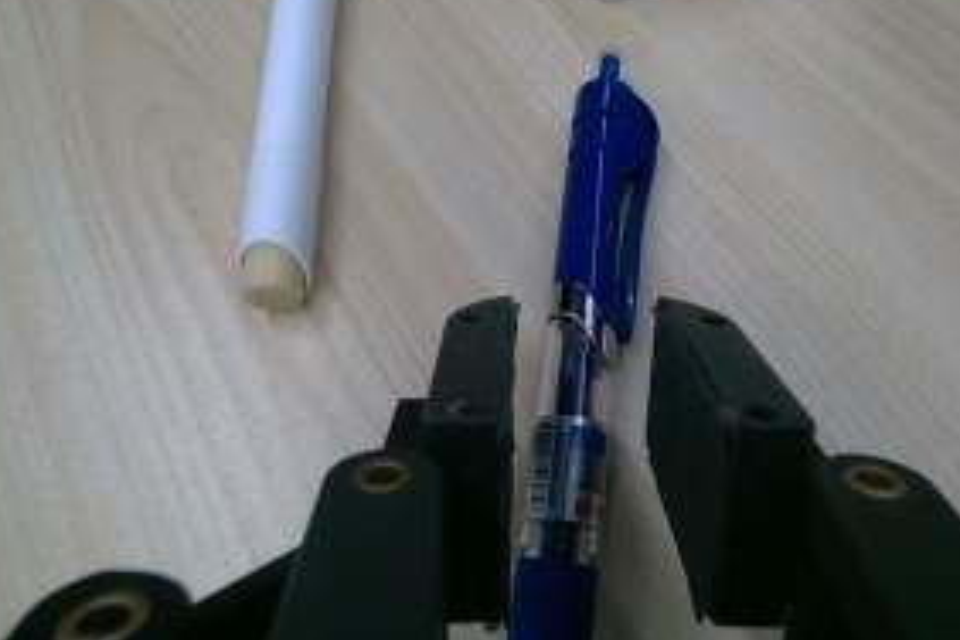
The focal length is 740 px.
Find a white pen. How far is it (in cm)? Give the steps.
Location: (284, 185)
Edges: (265, 98), (326, 104)
Span in pixels = sqrt((326 - 265)**2 + (104 - 98)**2) = 61 px
Actual span ~ 1.1 cm
Depth = focal length * actual span / span in pixels = 740 * 1.1 / 61 = 13.3 cm
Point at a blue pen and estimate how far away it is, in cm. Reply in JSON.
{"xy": [614, 124], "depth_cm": 13.4}
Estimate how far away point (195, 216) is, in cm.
14.1
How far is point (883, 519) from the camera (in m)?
0.062
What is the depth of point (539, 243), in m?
0.136
